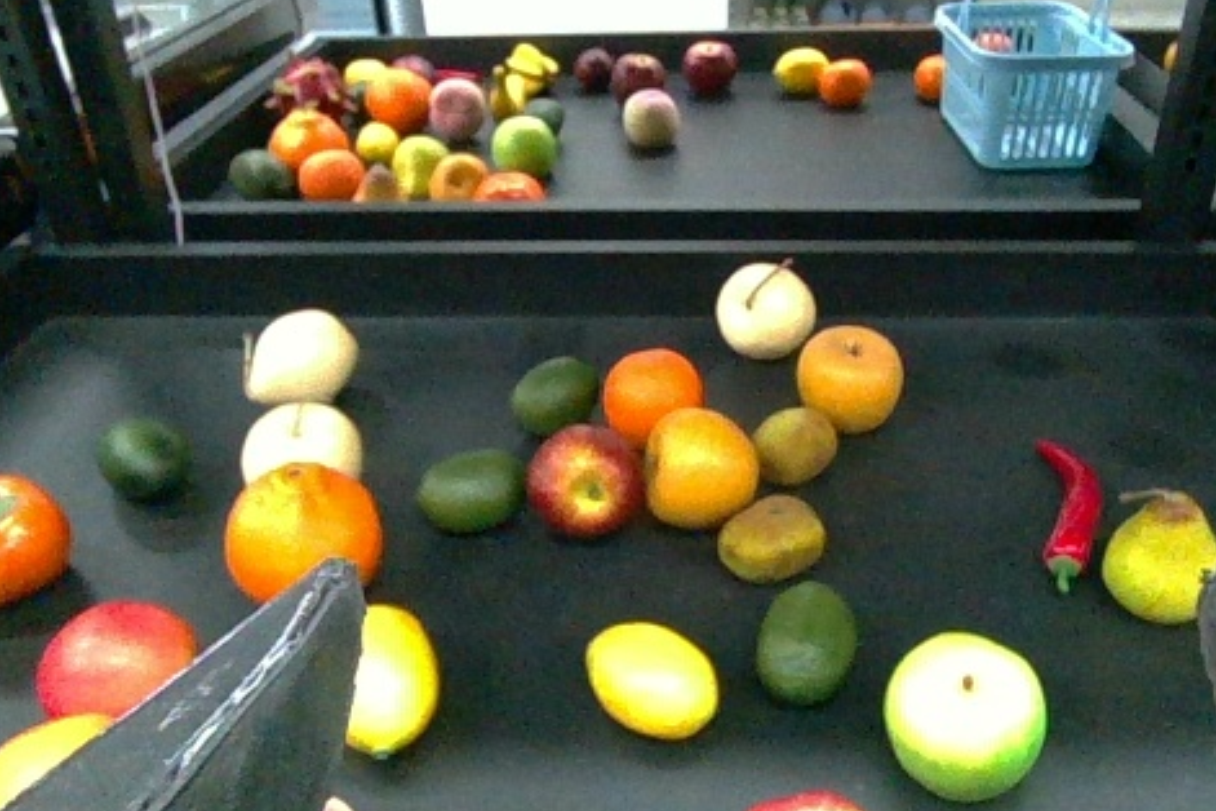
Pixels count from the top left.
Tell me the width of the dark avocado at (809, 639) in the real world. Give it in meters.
It measures about 0.056 meters.
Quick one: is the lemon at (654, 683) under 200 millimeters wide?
Yes
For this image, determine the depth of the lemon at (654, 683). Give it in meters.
Depth: 0.563 meters.
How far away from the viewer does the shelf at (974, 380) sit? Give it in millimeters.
Maybe 887 millimeters.
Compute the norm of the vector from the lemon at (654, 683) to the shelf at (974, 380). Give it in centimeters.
About 44.9 centimeters, straight-line.
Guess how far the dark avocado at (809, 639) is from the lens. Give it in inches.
Close to 23.1 inches.
